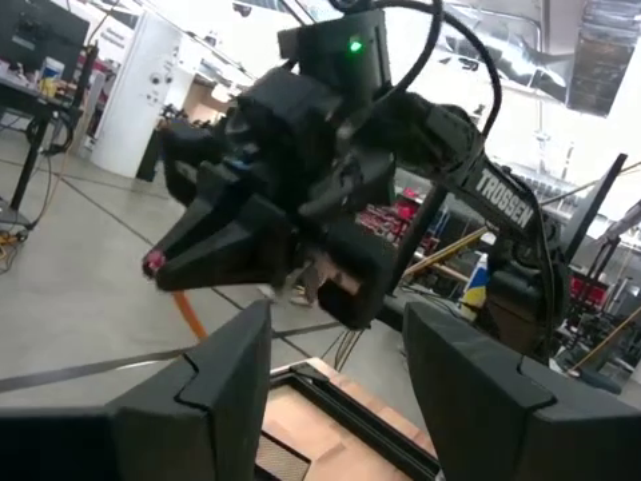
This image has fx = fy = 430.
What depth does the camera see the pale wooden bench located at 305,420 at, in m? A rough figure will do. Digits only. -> 0.67
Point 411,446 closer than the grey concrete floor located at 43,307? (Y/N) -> Y.
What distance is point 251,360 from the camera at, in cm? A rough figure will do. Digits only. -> 8
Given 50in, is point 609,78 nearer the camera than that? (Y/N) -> N.
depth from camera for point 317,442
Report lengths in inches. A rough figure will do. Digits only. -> 25
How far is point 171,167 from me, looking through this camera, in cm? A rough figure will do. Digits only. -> 31
